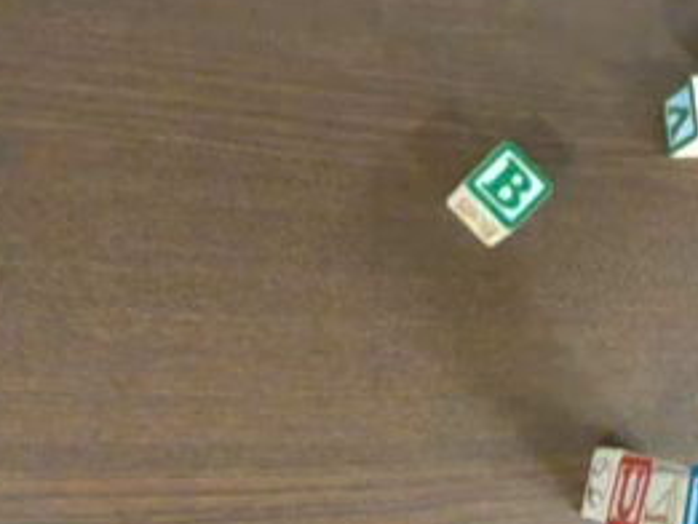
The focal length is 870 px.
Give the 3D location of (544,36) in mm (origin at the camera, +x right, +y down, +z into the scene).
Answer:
(96, -110, 424)

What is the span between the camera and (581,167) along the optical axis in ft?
1.352

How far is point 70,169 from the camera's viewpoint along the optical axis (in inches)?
15.04

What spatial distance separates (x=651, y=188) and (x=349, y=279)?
0.154 metres

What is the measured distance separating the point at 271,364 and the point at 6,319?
0.112 meters

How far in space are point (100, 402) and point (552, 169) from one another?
229 mm

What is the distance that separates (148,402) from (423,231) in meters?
0.142

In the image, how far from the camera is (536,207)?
1.218 feet

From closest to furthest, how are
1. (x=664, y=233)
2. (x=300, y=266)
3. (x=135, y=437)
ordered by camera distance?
(x=135, y=437) → (x=300, y=266) → (x=664, y=233)

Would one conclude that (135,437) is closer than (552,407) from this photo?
Yes

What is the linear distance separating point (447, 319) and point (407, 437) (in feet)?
0.181

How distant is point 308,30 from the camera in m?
0.409

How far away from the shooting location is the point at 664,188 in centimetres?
41.5

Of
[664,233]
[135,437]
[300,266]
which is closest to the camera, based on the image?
[135,437]

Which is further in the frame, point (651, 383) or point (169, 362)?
point (651, 383)

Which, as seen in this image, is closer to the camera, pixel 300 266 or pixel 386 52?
pixel 300 266

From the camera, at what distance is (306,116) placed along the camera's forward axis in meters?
0.400

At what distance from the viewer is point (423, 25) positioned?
417 mm

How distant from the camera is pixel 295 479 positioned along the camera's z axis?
1.201 feet

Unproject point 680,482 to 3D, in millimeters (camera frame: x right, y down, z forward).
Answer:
(116, 77, 299)

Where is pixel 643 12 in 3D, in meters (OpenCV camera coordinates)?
(0.148, -0.125, 0.434)

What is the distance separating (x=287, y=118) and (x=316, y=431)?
0.464ft

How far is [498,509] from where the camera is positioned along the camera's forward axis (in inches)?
14.72
